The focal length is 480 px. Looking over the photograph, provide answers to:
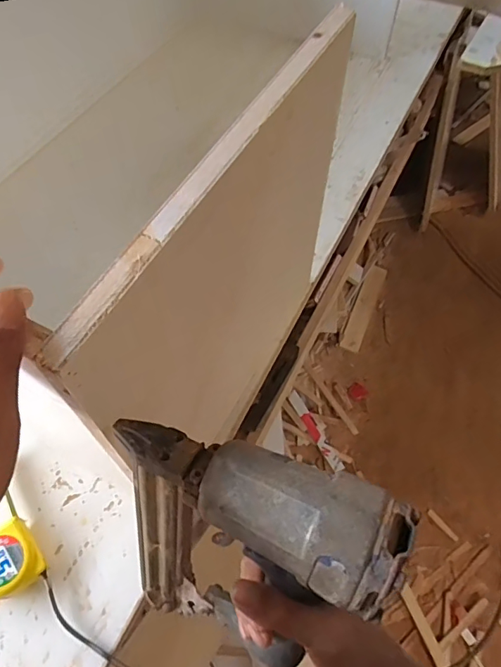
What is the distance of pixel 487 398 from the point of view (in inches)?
57.09

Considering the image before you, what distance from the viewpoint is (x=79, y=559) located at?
1.632ft

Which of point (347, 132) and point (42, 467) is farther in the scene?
point (347, 132)

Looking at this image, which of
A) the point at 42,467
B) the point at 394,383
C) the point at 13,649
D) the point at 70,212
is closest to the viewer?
the point at 13,649

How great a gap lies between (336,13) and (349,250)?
24.45 inches

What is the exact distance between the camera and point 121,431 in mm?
278

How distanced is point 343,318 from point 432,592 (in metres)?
0.776

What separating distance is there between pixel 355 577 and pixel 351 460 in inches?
46.11

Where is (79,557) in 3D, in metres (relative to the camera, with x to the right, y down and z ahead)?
(-0.185, 0.241, 0.499)

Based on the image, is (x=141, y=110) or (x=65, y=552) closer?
(x=65, y=552)

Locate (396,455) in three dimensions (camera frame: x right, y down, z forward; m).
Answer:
(0.422, 0.356, 1.407)

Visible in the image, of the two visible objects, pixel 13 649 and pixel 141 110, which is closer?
pixel 13 649

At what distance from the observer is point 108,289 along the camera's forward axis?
9.69 inches

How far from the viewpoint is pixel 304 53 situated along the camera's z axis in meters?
0.357

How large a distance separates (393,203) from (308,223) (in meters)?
1.309

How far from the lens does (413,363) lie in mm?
1510

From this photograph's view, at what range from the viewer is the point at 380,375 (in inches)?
58.49

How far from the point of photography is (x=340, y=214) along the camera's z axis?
2.467ft

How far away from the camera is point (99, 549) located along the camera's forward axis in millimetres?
504

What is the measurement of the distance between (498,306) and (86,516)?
60.72 inches

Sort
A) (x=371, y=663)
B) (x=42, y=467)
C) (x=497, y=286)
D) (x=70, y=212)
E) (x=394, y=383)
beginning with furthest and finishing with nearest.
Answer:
(x=497, y=286)
(x=394, y=383)
(x=70, y=212)
(x=42, y=467)
(x=371, y=663)

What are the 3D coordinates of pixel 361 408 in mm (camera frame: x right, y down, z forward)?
(327, 225, 1436)

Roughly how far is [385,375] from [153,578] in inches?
48.13
